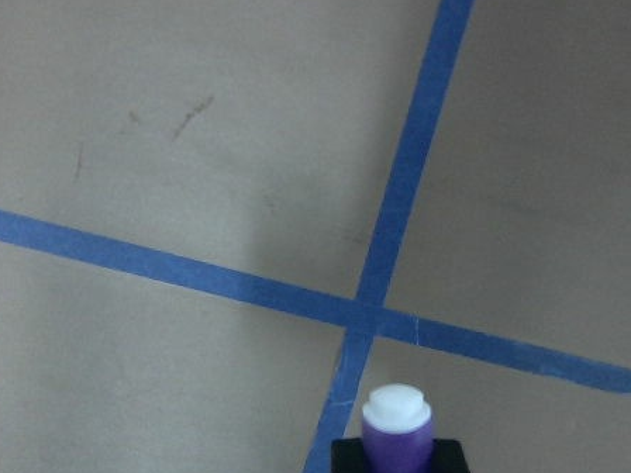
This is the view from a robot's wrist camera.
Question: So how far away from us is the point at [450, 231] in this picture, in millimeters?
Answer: 217 millimeters

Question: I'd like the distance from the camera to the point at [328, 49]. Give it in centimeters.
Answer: 20.5 centimeters

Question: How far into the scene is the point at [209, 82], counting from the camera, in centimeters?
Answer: 20.7 centimeters

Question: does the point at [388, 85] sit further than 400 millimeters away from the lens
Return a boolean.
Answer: false

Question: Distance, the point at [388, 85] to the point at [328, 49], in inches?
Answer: 0.8 inches

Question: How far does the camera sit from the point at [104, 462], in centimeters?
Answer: 23.3 centimeters

